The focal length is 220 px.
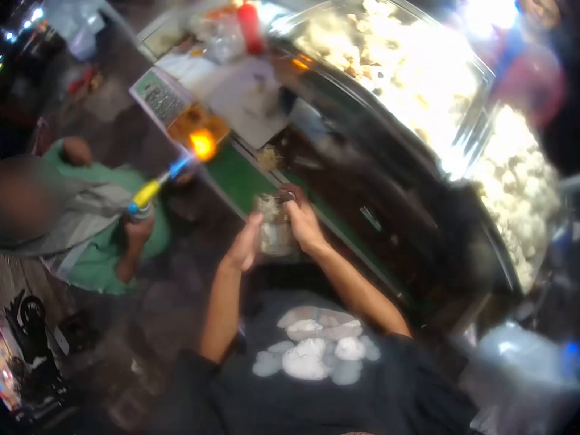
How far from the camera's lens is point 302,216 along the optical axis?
42.4cm

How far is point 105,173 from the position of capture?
552mm

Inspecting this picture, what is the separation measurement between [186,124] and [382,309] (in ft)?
2.523

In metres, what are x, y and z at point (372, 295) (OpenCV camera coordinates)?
(0.161, 0.153, 0.394)

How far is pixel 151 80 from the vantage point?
2.184 ft

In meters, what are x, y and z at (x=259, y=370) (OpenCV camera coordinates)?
(-0.039, 0.201, 0.239)

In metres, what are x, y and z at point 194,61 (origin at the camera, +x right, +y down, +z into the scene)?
(-0.378, -0.619, 0.665)

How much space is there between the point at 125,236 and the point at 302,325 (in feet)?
1.822

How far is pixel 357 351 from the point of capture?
10.59 inches

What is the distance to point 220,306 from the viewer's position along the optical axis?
0.415 m

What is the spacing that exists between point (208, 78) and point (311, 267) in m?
0.720

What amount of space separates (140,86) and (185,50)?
9.65 inches

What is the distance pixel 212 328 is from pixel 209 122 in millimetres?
565

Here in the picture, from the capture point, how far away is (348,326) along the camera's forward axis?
32.5 cm

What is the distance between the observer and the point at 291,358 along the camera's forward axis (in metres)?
0.268

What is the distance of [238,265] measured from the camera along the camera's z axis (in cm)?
44.8

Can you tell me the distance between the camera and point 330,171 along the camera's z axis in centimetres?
59.5
